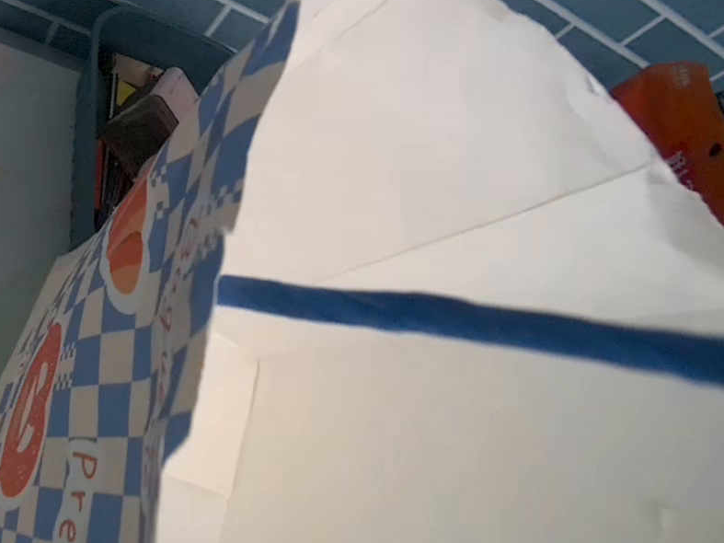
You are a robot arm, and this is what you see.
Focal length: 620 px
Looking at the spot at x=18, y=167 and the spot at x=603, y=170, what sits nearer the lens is the spot at x=603, y=170.
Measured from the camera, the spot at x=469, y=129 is 17.7 cm away.
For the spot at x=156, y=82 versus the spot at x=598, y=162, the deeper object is the spot at x=156, y=82.
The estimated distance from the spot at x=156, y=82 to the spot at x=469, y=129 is 30.5 cm.
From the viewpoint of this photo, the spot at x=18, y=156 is 40.8 cm away.
